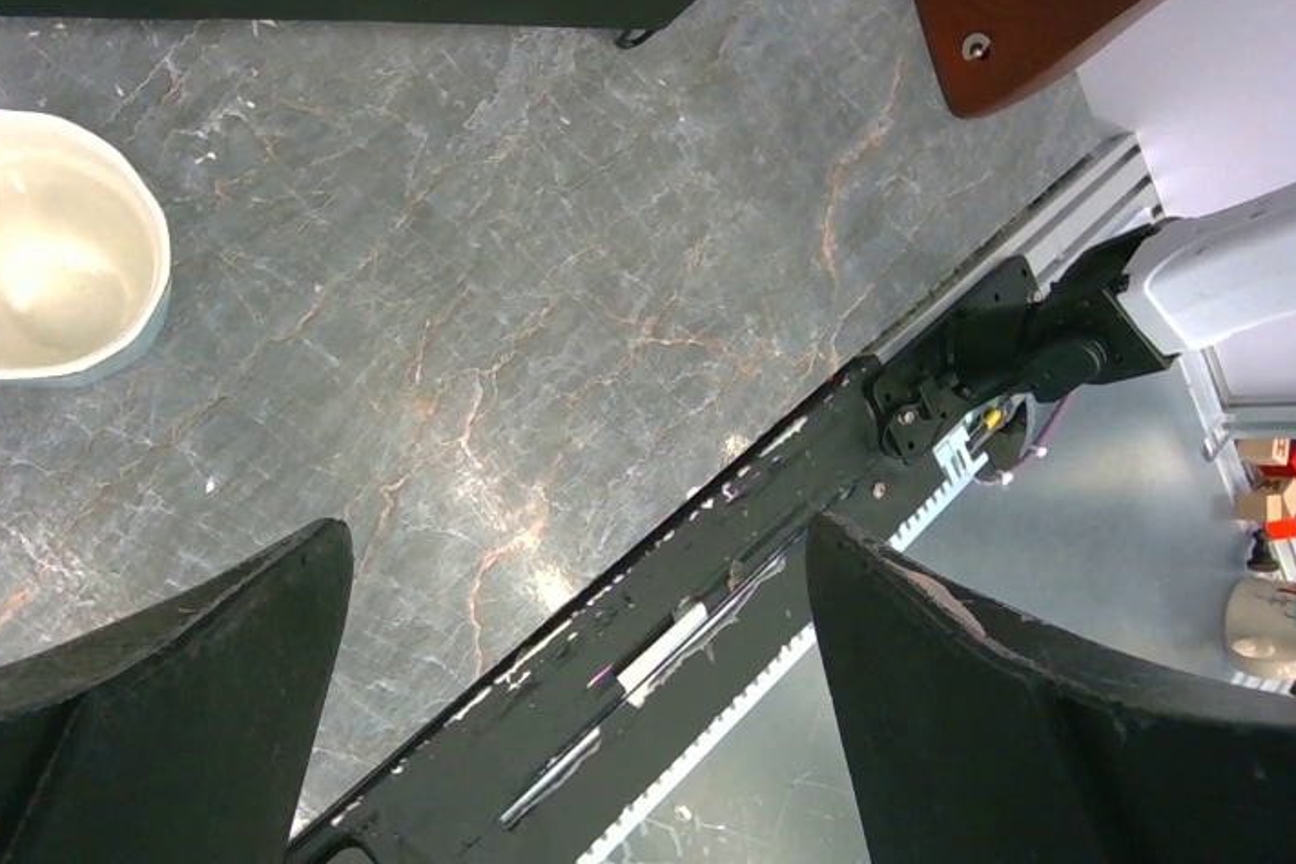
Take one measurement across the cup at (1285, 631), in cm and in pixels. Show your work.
True size ≈ 8.6 cm
Edge pixels: (1285, 582), (1285, 678)
Size in pixels = 678 - 582 = 96 px
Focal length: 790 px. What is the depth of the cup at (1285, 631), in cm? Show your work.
Distance from the camera = focal length · true size / size in pixels = 790 · 8.6 / 96 = 70.8 cm
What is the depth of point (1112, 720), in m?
0.061
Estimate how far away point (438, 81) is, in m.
0.409
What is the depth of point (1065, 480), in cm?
63.9
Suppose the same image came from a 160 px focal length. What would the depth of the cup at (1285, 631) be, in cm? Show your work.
Distance from the camera = focal length · true size / size in pixels = 160 · 8.6 / 96 = 14.3 cm
